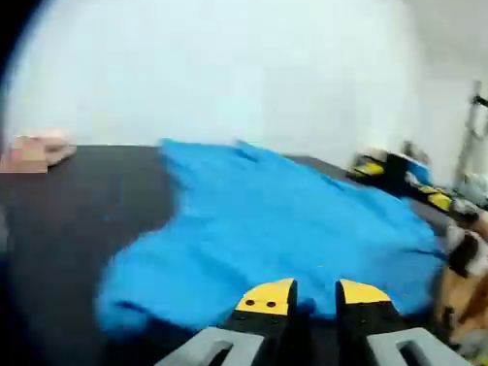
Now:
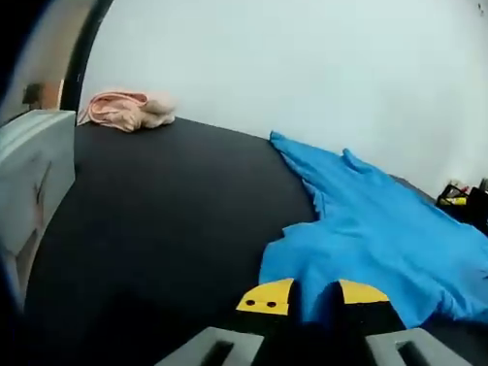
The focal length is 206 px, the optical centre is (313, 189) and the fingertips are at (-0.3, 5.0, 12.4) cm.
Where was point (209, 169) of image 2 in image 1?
[94, 193]
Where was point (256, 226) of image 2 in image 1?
[121, 238]
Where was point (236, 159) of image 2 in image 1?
[118, 177]
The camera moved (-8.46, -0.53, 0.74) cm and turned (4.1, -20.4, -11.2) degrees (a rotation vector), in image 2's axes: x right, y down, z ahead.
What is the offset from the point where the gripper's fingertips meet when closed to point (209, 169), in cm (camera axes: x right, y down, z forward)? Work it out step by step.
In image 1: (94, 193)
Lens distortion: too large to triangulate
Estimated depth ≈ 24.1 cm
Right of the camera ≈ -13.6 cm
Down from the camera ≈ -2.6 cm
Offset = (right, down, depth) − fingertips = (-13.6, -2.6, 24.1) − (-0.3, 5.0, 12.4) = (-13.3, -7.6, 11.7) cm
Is that point where the fingertips would close? no
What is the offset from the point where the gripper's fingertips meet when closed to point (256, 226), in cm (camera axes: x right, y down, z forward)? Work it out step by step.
In image 1: (121, 238)
Lens distortion: too large to triangulate
Estimated depth ≈ 17.5 cm
Right of the camera ≈ -5.1 cm
Down from the camera ≈ 3.3 cm
Offset = (right, down, depth) − fingertips = (-5.1, 3.3, 17.5) − (-0.3, 5.0, 12.4) = (-4.8, -1.7, 5.1) cm
Is that point where the fingertips would close? no
